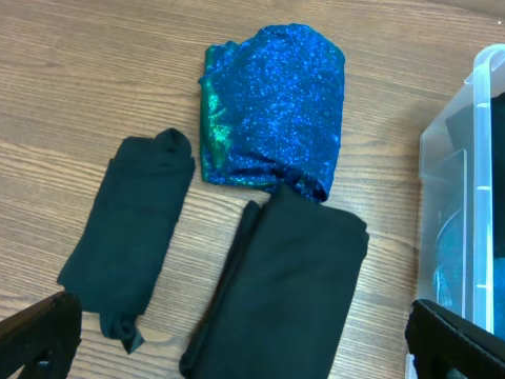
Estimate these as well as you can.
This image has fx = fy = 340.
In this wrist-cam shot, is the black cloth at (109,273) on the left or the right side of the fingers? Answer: Left.
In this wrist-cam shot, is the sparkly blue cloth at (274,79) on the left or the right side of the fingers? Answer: Right.
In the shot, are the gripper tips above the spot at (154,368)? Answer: Yes.
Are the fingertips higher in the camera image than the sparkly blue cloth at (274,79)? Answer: No.
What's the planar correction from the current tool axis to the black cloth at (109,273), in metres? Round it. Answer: Left: 0.14 m; down: 0.16 m.
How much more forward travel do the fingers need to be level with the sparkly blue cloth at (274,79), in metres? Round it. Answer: Around 0.32 m.
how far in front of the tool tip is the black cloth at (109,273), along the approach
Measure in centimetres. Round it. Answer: Around 20 cm.
